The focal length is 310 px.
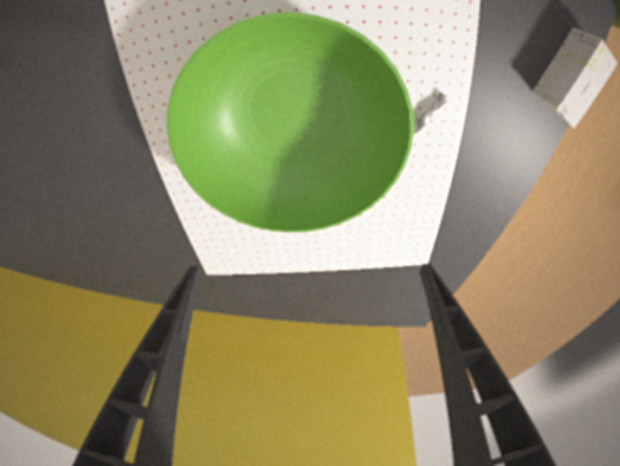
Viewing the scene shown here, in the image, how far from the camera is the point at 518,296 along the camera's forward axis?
2.210 meters

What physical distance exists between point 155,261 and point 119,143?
7.61 inches

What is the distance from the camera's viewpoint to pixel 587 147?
1172 millimetres

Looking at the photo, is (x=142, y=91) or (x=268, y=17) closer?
(x=268, y=17)

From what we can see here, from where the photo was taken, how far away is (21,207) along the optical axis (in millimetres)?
323

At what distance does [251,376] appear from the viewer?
564 mm

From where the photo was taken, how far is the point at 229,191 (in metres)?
0.265

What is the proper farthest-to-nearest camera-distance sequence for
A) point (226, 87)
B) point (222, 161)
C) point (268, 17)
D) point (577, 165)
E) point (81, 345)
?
point (577, 165) > point (81, 345) > point (222, 161) > point (226, 87) > point (268, 17)

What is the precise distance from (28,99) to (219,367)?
1.845 ft

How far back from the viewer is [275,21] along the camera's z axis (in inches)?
6.46

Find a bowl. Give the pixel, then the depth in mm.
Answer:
[290,123], 260 mm

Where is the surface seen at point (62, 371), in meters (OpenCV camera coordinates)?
(-0.535, 0.299, 0.458)

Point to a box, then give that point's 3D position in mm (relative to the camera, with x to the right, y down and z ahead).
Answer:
[576, 76], at (234, -138, 171)

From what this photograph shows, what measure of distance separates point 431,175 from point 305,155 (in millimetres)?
134

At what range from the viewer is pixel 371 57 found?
18.5 centimetres

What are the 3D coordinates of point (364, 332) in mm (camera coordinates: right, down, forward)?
(126, 231, 676)

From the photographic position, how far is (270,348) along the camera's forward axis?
616 millimetres

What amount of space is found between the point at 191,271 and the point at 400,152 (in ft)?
0.575

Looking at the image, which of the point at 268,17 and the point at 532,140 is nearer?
the point at 268,17
